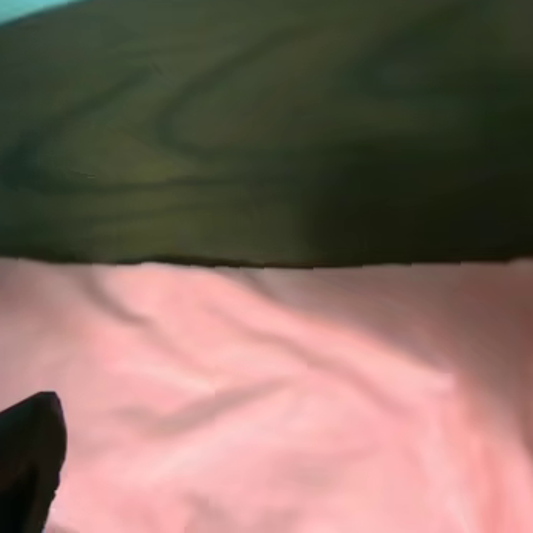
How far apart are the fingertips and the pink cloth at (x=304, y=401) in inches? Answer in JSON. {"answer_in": 4.5}
